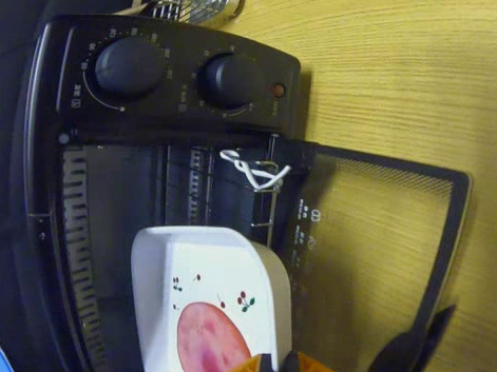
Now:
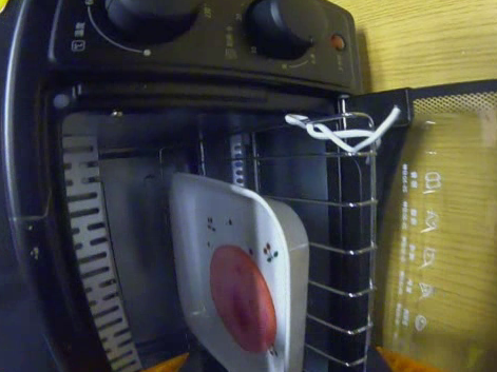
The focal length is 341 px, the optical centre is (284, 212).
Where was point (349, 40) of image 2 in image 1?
[290, 86]
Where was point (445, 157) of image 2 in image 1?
[345, 194]
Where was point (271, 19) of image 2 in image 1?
[215, 83]
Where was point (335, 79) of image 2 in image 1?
[267, 123]
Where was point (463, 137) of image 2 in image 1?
[360, 181]
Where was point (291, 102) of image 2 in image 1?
[230, 139]
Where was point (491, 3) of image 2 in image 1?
[419, 68]
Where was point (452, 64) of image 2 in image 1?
[366, 120]
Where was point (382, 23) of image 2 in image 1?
[327, 69]
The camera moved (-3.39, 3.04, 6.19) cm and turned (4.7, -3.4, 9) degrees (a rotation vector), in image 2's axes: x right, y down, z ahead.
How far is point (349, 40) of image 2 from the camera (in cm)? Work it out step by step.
In image 1: (290, 86)
Lens distortion: too large to triangulate
Estimated depth: about 16.4 cm
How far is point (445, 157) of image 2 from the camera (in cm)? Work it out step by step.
In image 1: (345, 194)
Lens distortion: too large to triangulate
Estimated depth: about 16.2 cm
